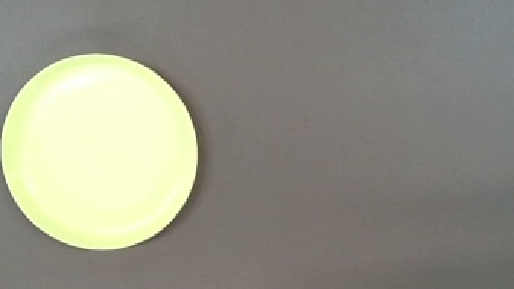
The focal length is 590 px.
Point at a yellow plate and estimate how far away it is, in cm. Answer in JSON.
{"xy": [98, 134], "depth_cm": 56.3}
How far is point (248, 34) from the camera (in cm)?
55.3
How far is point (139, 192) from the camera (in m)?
0.568
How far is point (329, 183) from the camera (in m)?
0.573
